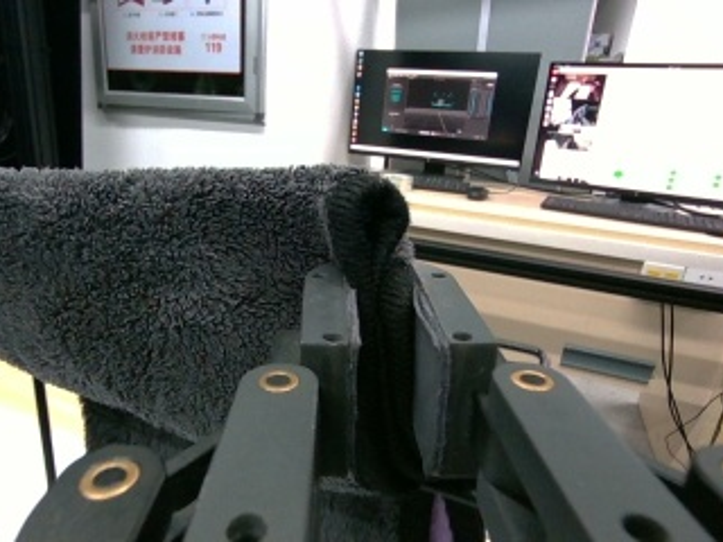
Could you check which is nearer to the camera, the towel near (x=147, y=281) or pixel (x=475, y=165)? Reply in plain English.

It's the towel near (x=147, y=281).

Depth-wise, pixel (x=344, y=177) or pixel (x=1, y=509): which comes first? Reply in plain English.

Pixel (x=344, y=177), it seems.

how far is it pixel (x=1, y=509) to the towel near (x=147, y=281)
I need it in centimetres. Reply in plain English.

Around 46.3 centimeters, point to point.

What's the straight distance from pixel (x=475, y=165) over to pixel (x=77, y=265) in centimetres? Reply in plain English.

Just about 168.5 centimeters.

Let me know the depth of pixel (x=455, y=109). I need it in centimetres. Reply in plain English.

I'd estimate 167.6 centimeters.

